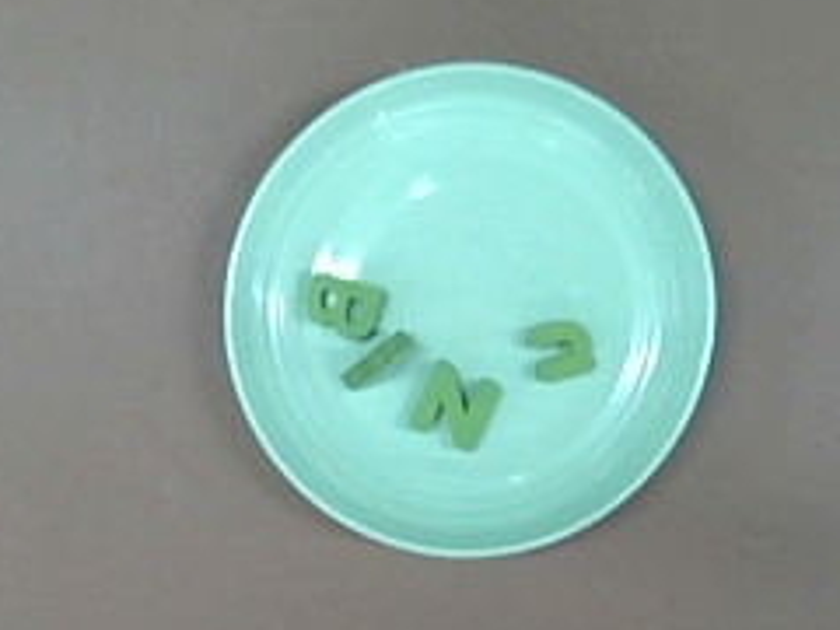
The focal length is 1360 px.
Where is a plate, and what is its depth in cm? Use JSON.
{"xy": [470, 278], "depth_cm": 57.0}
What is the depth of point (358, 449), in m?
0.580
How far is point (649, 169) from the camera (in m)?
0.546
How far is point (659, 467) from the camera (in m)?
0.585
